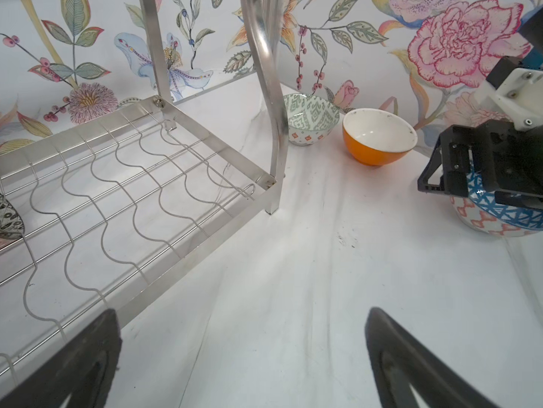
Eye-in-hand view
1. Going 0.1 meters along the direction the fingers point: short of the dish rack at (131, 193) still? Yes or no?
Yes.
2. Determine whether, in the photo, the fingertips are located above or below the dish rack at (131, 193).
Below.
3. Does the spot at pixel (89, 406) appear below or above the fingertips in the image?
Below.
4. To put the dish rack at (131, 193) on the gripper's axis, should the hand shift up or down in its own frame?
down
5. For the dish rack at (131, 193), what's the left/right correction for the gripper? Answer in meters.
0.168 left
